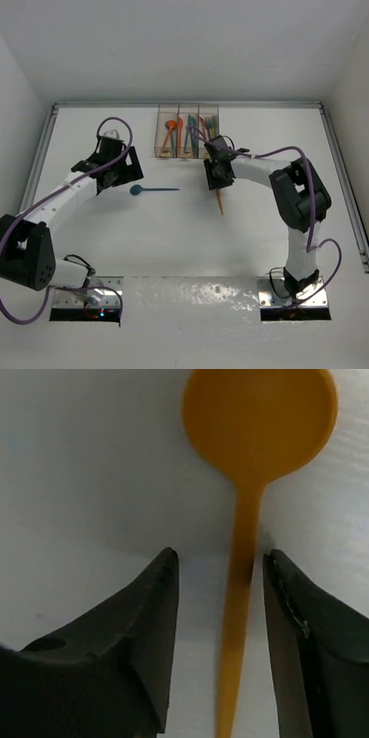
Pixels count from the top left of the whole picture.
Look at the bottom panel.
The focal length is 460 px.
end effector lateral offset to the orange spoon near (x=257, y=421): 1.1 centimeters right
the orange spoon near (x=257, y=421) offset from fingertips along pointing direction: 1.6 centimeters
